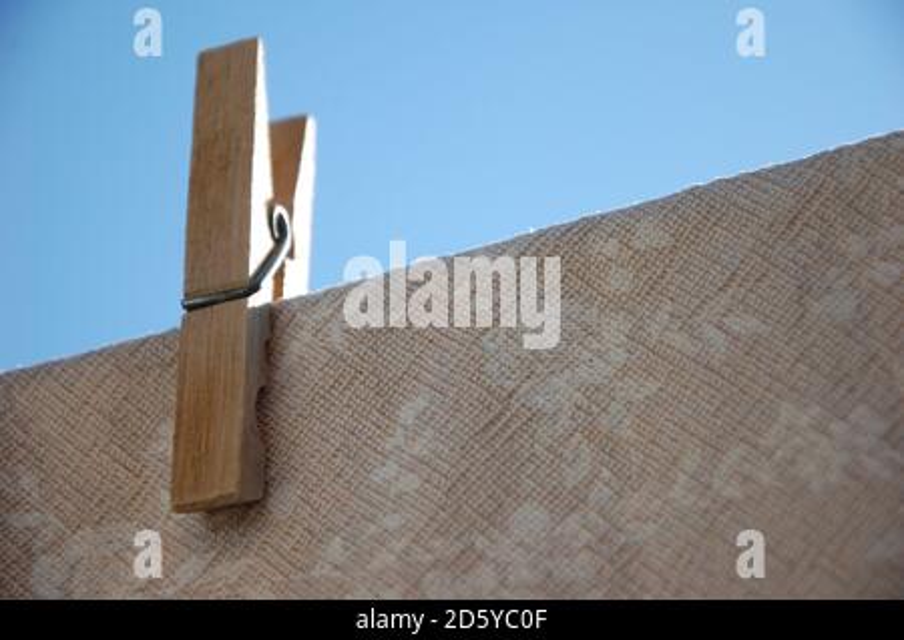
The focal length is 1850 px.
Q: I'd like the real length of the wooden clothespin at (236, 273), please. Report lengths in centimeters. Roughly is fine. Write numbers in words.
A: seven centimetres
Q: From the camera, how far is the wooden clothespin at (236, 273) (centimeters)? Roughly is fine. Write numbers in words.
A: twenty-eight centimetres
